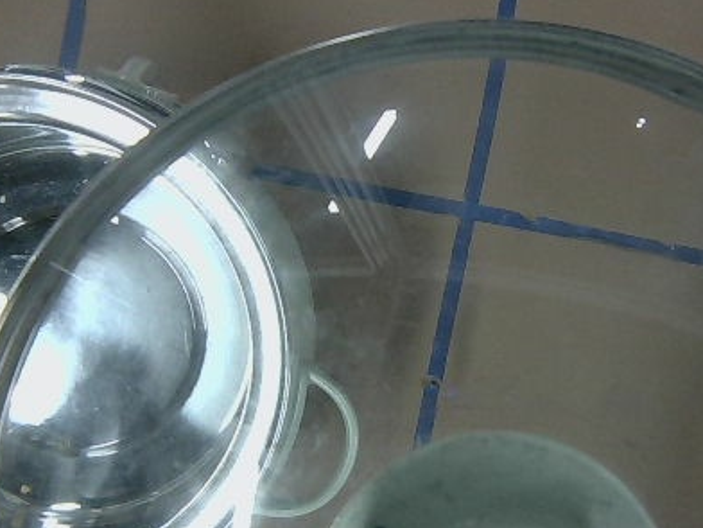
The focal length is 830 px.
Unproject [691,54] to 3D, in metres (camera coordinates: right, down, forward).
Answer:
(0.207, -0.128, 0.493)

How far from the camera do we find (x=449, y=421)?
50.4cm

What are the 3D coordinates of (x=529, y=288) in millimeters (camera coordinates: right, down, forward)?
(109, 15, 499)

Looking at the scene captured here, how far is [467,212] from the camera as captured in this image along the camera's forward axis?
0.499 meters

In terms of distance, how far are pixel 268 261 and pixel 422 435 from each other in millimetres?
180

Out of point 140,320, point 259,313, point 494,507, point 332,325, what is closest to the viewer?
point 494,507

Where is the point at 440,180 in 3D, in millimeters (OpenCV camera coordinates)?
(53, -50, 498)

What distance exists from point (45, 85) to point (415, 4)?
22.2 cm

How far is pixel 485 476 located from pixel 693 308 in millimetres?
394

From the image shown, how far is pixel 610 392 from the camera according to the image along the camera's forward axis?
1.649 feet

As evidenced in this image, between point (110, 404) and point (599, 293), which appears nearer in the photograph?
point (110, 404)

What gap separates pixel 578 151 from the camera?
49.2cm

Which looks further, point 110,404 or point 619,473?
point 619,473

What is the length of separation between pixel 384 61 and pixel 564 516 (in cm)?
10.7

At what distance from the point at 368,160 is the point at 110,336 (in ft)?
0.550

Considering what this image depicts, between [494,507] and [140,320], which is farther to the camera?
[140,320]

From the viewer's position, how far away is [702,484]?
1.655ft

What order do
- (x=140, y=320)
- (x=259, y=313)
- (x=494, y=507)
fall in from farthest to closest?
(x=140, y=320), (x=259, y=313), (x=494, y=507)

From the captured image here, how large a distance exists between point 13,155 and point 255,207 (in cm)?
13.8

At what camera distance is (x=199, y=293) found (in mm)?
423

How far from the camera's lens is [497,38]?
0.620 ft

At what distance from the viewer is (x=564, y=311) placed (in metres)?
0.500

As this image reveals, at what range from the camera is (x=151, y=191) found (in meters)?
0.358
